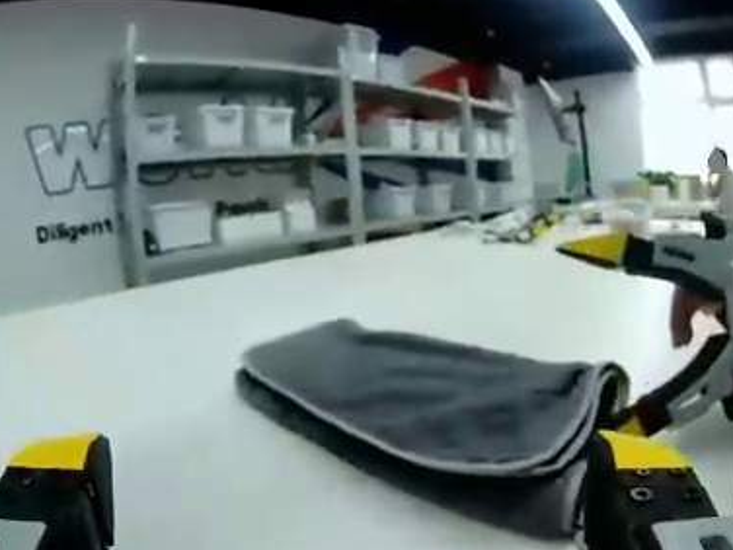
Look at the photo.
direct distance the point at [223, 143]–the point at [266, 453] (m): 2.2
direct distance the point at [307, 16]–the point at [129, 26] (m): 1.9
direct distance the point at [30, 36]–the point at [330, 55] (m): 2.3
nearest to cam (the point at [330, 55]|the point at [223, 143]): point at [223, 143]
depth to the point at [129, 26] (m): 1.7
